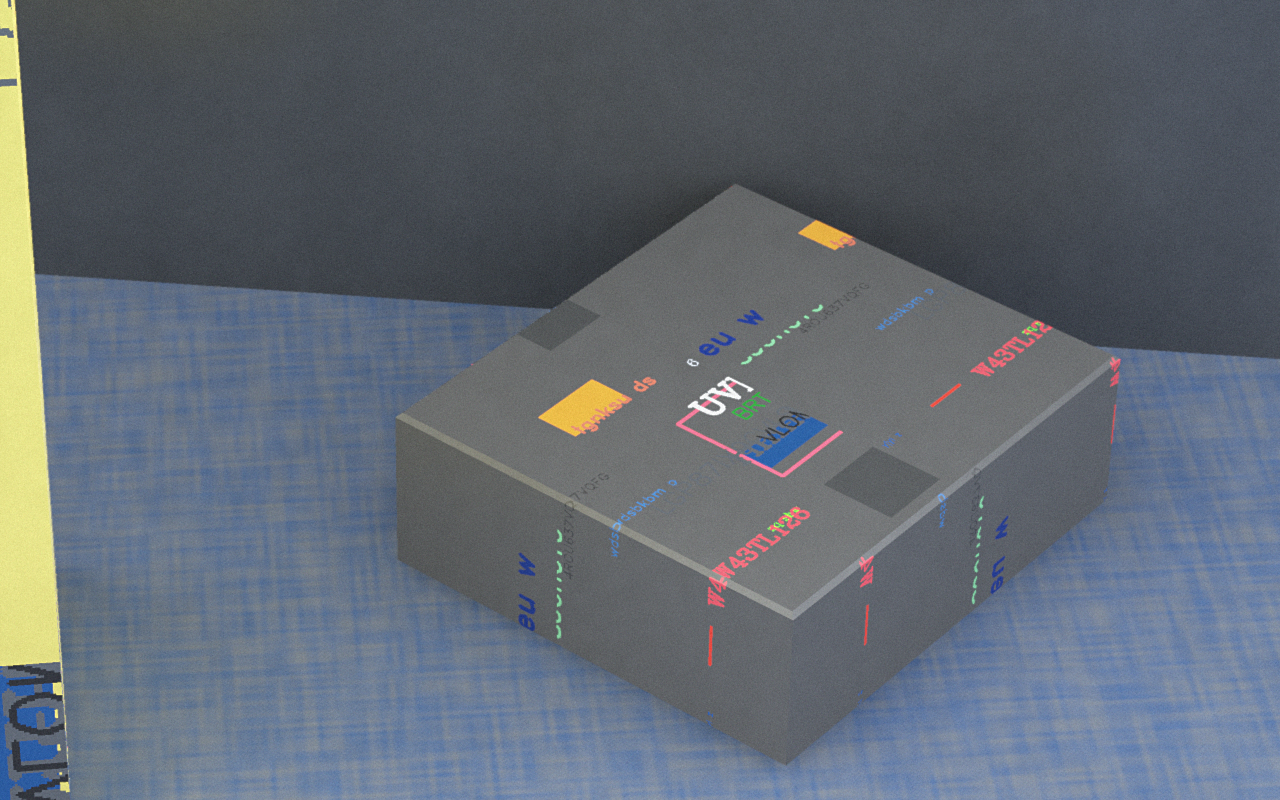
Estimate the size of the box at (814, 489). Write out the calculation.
Real span ≈ 8.6 cm
Opposite edges: (519, 332), (999, 587)
Span in pixels = √((999 − 519)² + (587 − 332)²) = 544 px
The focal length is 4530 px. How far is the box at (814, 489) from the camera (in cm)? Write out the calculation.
Depth = focal length × real span / span in pixels = 4530 × 8.6 / 544 = 71.6 cm
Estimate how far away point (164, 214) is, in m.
0.77
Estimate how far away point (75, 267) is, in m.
0.78
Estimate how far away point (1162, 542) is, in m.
0.72
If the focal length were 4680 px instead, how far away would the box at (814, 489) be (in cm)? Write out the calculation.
Depth = focal length × real span / span in pixels = 4680 × 8.6 / 544 = 74.0 cm
